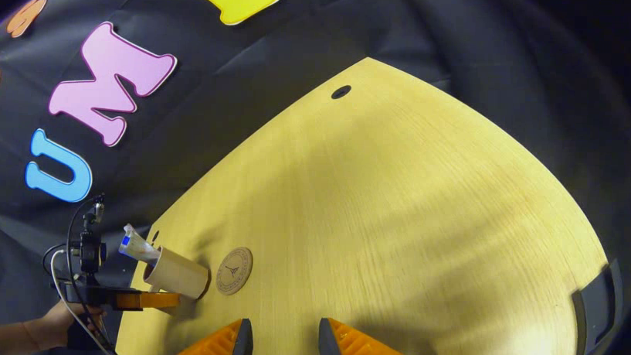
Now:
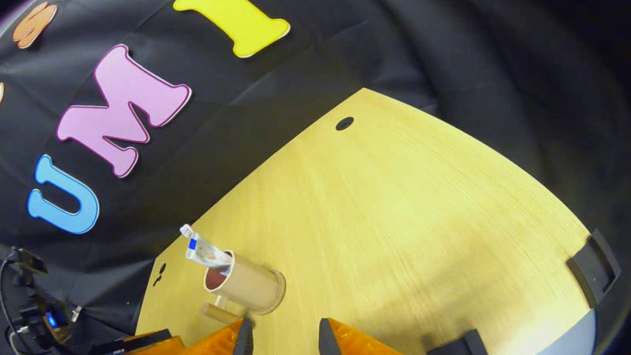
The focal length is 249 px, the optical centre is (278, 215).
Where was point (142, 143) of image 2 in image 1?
[129, 112]
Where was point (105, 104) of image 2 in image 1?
[92, 78]
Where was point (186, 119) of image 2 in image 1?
[172, 87]
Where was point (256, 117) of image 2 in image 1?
[247, 85]
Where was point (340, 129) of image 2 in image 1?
[335, 98]
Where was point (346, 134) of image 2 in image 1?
[341, 104]
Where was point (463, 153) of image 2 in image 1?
[467, 132]
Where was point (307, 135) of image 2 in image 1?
[301, 103]
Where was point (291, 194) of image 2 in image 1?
[275, 167]
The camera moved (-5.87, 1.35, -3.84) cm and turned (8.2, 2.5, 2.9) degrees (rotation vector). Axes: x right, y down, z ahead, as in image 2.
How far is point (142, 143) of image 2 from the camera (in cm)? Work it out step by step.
Match in image 1: (129, 112)
Lens distortion: too large to triangulate
Depth by eye ≈ 60.0 cm
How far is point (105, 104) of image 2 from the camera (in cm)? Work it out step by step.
Match in image 1: (92, 78)
Lens distortion: too large to triangulate
Depth by eye ≈ 48.1 cm
